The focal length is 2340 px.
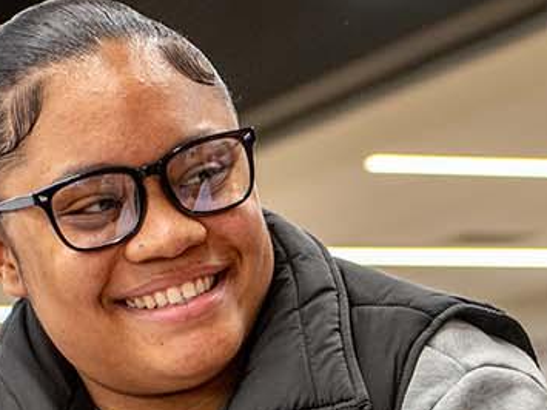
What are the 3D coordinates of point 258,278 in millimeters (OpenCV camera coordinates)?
(-12, 57, 1827)

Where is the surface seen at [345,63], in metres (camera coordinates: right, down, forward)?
(0.25, -0.49, 8.24)

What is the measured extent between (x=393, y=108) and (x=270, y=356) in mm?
7099

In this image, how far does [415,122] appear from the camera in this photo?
363 inches

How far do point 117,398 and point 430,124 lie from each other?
7.43m

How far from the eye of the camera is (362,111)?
8.81 metres

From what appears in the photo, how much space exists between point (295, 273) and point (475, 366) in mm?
192

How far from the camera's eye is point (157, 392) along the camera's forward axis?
6.05 feet

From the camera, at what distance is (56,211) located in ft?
5.85

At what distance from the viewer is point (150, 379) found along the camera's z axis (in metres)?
1.81

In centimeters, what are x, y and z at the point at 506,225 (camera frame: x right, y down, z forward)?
(129, 12, 1299)

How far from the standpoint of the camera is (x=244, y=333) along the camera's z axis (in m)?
1.81

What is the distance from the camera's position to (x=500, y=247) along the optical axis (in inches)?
551

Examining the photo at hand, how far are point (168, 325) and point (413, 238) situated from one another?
11657 mm

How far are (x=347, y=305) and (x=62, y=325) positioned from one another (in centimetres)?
22

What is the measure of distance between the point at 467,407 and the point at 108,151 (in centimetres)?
33

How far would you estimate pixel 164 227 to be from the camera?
175 cm

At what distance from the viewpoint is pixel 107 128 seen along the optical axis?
1768mm
